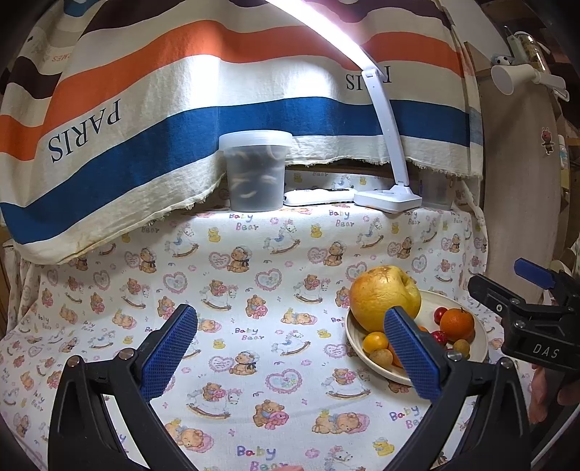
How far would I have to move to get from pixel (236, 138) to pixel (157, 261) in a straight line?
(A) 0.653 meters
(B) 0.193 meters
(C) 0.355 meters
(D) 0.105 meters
(B)
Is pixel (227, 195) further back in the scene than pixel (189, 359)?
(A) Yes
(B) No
(A)
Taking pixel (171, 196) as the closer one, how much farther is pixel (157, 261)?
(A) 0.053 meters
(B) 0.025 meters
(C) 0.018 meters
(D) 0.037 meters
(D)
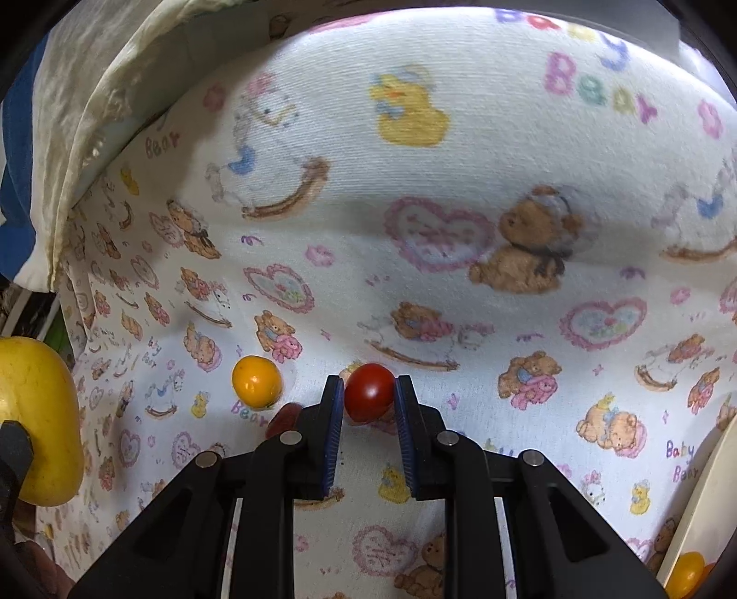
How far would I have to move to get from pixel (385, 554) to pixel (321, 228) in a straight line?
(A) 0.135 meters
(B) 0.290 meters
(A)
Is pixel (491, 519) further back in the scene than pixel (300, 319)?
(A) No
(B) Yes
(A)
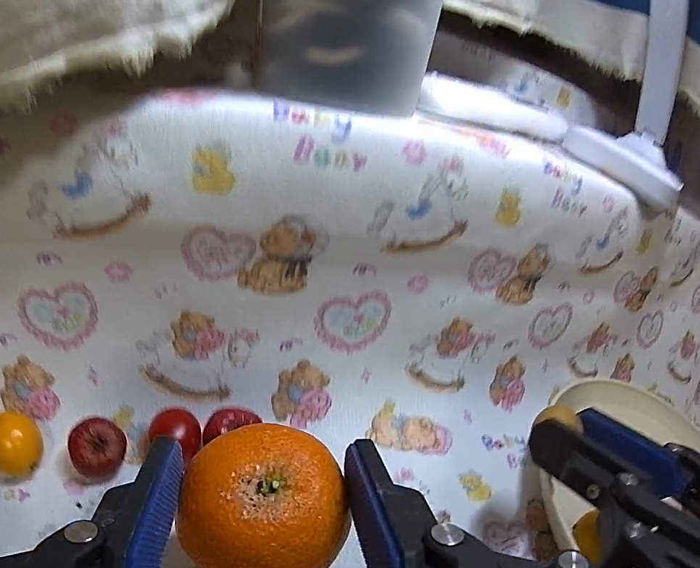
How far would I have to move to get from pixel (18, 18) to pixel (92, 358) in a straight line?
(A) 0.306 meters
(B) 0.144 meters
(B)
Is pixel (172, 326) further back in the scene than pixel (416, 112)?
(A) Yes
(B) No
(B)
